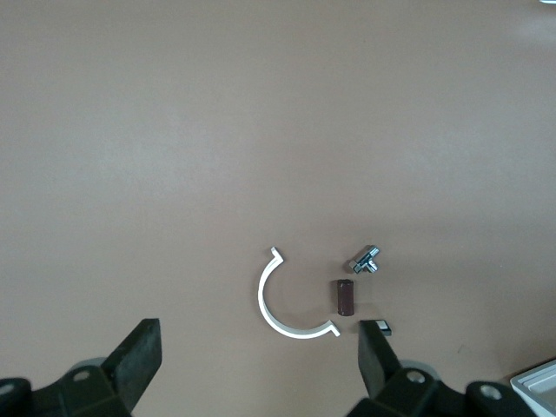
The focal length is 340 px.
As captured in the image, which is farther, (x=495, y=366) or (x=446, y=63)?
(x=495, y=366)

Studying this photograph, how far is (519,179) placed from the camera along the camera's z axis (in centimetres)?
62.1

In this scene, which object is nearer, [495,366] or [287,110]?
[287,110]

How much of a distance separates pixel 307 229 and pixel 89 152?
41.3 centimetres

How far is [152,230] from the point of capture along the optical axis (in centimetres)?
60.8

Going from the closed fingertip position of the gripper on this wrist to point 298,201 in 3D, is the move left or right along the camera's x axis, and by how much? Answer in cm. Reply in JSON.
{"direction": "right", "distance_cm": 4.2}

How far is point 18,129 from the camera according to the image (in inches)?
23.09

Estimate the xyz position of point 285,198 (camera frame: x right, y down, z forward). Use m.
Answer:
(0.008, -0.025, 0.611)

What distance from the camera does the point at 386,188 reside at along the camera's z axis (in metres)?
0.615

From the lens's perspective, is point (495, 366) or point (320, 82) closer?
point (320, 82)

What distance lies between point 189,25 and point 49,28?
240mm

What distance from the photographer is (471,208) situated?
2.042 ft

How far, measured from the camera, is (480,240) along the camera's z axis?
628 millimetres

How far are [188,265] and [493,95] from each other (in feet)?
2.089

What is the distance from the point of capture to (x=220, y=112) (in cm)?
59.5

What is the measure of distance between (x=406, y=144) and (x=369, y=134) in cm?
7.0

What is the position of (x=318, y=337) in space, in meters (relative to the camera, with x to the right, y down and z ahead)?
(0.071, 0.236, 0.633)

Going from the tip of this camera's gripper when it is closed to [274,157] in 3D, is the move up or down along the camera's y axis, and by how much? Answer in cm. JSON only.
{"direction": "up", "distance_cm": 16.0}

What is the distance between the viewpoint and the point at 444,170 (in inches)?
24.21

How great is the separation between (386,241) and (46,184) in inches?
24.52

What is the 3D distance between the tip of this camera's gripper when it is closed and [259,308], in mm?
476

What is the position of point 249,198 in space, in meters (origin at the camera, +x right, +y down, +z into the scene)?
(-0.056, -0.025, 0.609)

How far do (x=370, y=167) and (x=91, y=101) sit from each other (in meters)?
0.508

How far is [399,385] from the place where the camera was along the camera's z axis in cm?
10.4

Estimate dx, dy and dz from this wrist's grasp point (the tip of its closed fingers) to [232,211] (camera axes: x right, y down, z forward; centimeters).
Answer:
(-7.7, -6.4, 44.5)
